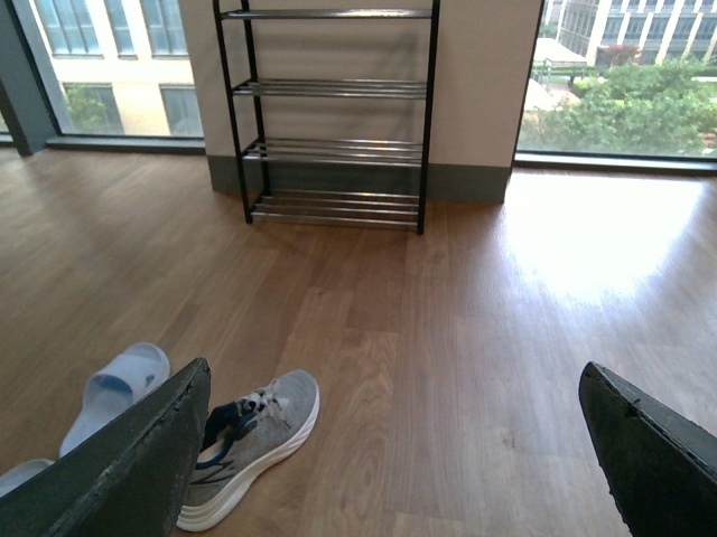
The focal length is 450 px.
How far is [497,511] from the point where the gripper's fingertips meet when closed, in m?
0.587

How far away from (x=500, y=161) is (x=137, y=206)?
1.114 metres

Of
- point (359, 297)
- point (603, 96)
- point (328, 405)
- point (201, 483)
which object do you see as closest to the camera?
point (201, 483)

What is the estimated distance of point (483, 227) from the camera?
1275mm

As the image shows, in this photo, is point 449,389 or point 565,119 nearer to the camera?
point 449,389

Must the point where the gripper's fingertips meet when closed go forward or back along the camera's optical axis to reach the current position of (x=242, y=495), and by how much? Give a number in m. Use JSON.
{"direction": "forward", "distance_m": 0.483}

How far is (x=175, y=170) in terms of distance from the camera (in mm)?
1639

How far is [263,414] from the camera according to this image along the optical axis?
629 mm

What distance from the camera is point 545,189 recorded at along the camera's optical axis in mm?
1520

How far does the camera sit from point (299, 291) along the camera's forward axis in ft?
3.278

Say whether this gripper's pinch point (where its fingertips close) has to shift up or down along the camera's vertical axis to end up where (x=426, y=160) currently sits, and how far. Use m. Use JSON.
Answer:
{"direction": "up", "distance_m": 0.341}

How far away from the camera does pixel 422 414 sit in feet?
2.327

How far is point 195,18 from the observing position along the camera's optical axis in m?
1.230

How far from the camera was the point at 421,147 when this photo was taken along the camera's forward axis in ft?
4.360

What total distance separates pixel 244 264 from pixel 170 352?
1.066ft

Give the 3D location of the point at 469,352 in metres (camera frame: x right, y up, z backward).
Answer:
(0.207, -0.148, -0.830)

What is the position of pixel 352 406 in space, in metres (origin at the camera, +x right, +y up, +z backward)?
(-0.011, -0.216, -0.724)

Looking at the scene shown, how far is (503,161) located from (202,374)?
1377mm

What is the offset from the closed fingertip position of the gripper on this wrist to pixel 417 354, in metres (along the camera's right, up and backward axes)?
(0.100, -0.126, -0.727)

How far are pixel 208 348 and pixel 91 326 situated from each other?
26.0 centimetres

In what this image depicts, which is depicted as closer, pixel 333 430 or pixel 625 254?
pixel 333 430

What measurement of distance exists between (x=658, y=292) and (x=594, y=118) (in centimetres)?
90.2

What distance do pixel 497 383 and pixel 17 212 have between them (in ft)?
4.631

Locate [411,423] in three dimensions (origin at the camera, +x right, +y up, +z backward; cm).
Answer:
(8.2, -23.4, -69.5)

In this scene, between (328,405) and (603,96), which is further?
(603,96)

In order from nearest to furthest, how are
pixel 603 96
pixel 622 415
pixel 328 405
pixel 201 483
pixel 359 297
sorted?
1. pixel 622 415
2. pixel 201 483
3. pixel 328 405
4. pixel 359 297
5. pixel 603 96

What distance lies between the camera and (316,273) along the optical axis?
106.4 centimetres
